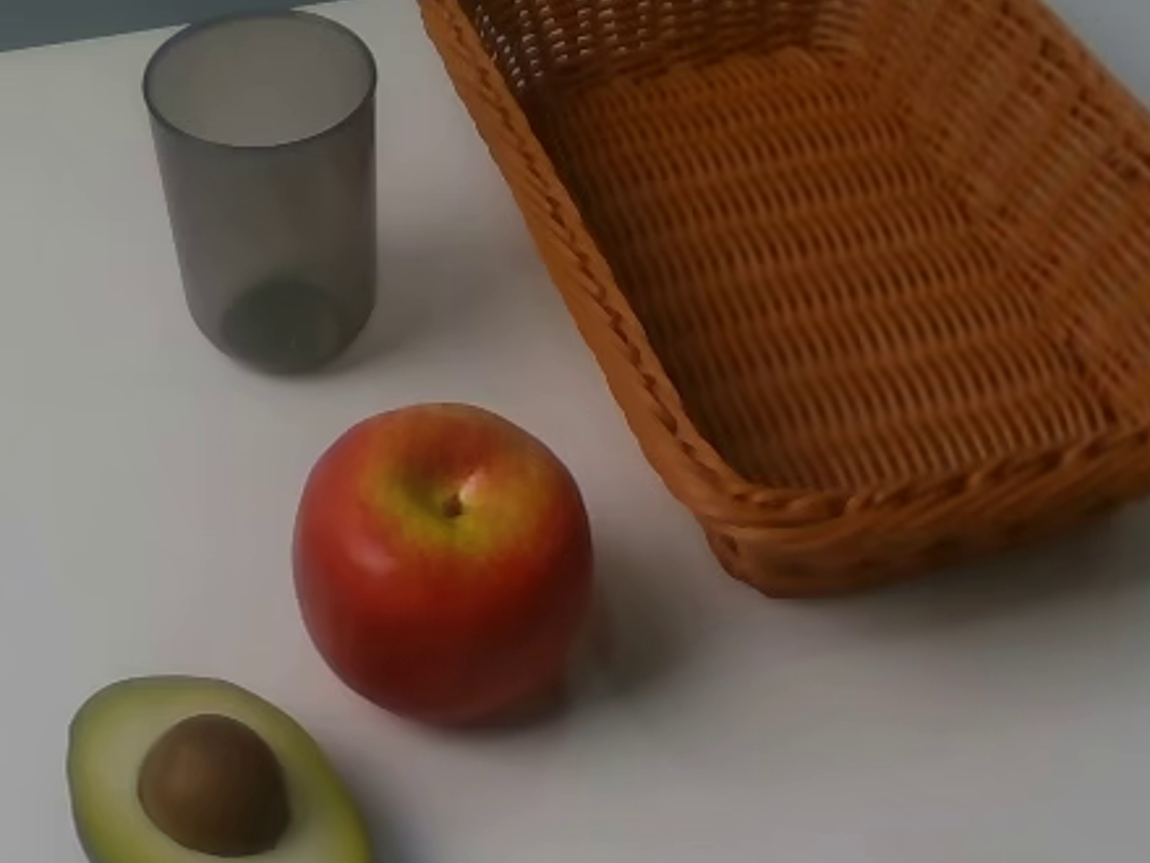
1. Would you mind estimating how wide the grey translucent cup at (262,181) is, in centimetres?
6.1 centimetres.
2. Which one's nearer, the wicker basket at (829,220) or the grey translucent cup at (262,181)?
The grey translucent cup.
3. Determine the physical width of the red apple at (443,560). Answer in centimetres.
7.5 centimetres.
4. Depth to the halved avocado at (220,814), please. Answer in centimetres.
36.0 centimetres.
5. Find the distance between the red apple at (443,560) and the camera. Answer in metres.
0.376 metres.
